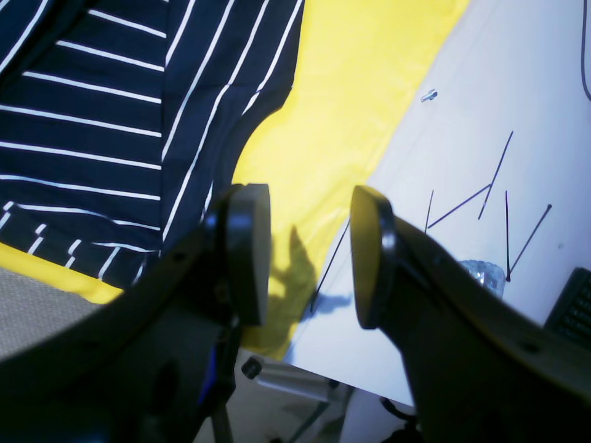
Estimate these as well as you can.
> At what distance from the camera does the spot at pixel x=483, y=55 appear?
Roughly 15.6 inches.
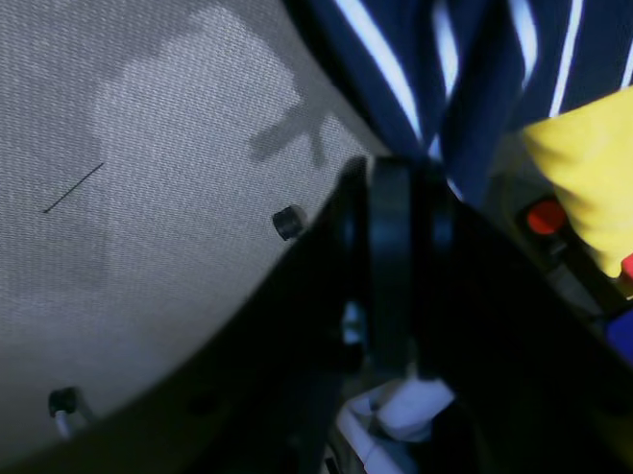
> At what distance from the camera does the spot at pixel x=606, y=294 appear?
Roughly 10.5 inches.
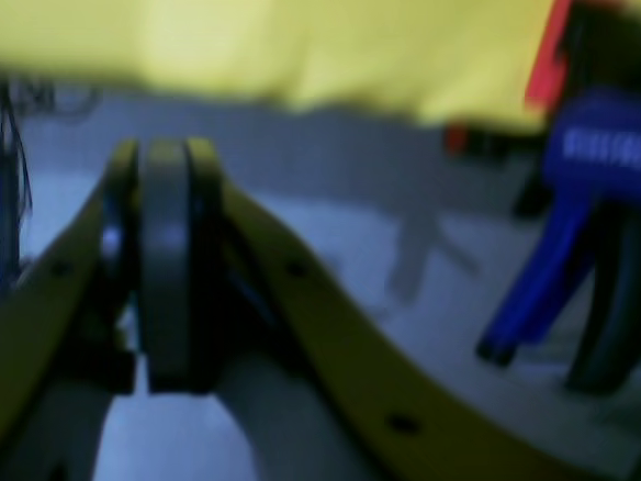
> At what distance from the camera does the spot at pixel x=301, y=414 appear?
Roughly 2.9 inches.
